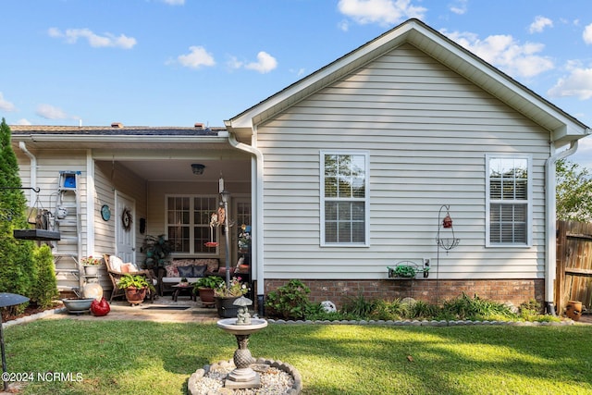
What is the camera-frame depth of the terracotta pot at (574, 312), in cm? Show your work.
Edge pixels: (574, 300), (574, 320)
Actual size across the view ≈ 34.5 cm
Size in pixels = 320 − 300 = 20 px
Focal length ≈ 390 px
Depth = focal length × actual size / size in pixels = 390 × 34.5 / 20 = 672.8 cm
